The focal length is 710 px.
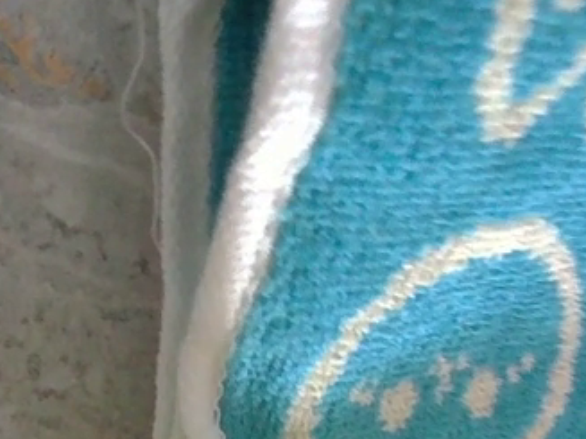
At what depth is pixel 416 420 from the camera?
3.92 inches

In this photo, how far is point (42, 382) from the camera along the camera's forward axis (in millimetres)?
82

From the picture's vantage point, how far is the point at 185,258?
84mm

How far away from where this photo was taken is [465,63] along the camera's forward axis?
83mm

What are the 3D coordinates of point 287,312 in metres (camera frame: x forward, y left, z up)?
(0.083, 0.001, -0.011)

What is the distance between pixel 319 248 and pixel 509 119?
0.028 m

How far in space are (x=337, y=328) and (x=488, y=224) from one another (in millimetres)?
24

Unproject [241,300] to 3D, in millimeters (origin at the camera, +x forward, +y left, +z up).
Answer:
(79, 6, -9)

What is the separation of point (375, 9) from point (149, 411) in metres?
0.056

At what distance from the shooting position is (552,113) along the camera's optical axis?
0.092m

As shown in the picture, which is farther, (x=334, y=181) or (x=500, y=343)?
(x=500, y=343)

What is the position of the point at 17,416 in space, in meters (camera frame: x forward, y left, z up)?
(0.081, 0.034, -0.024)

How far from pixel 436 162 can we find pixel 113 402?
1.96 inches

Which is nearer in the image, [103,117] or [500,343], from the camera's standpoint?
[103,117]

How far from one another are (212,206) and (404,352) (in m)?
0.033

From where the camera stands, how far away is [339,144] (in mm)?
80

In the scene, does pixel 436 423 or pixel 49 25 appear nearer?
pixel 49 25

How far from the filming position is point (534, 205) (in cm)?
9.8

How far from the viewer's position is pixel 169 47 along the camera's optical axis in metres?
0.081

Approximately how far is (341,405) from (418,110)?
39 millimetres

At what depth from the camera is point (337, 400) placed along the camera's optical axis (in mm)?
92
